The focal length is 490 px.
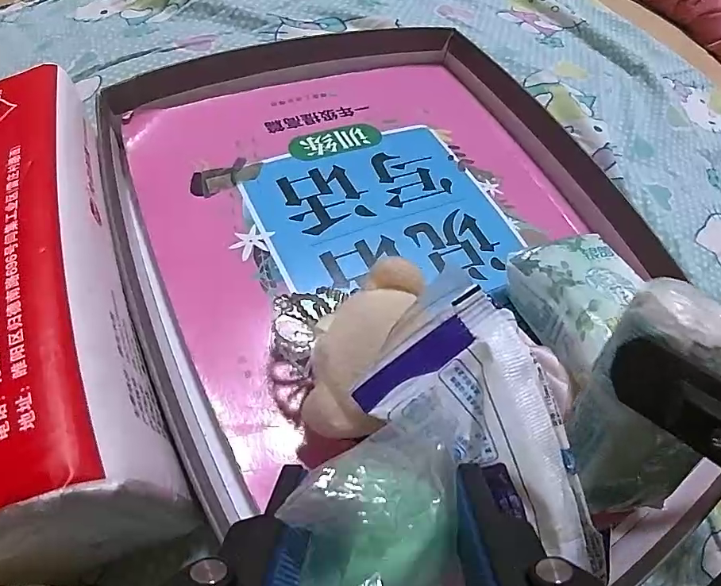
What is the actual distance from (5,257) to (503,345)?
138 mm

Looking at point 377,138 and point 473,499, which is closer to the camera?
point 473,499

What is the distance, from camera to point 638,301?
0.371 ft

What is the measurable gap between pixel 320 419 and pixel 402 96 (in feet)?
0.705

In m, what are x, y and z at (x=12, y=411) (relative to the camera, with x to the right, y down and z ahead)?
(-0.077, 0.023, 0.085)

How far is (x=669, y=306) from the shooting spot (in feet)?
0.352

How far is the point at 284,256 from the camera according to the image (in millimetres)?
208

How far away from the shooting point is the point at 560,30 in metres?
0.390

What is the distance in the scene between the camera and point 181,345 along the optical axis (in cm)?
18.2

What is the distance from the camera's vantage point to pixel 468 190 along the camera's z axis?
24.6 centimetres

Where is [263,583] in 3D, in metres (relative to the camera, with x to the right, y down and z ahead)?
(-0.018, 0.049, 0.072)

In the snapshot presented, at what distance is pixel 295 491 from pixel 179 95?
0.229m

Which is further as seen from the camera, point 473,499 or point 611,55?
point 611,55

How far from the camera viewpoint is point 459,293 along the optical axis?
13.4 centimetres

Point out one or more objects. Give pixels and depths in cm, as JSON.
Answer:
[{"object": "beige plush", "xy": [356, 372], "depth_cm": 14.0}, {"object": "crinkly white packet", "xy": [468, 372], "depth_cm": 12.7}, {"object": "shallow box", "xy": [468, 60], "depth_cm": 29.0}, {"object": "glossy pink book", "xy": [229, 180], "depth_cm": 22.7}]

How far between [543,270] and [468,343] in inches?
3.05

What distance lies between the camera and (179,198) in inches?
8.56

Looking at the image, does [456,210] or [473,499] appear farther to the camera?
[456,210]
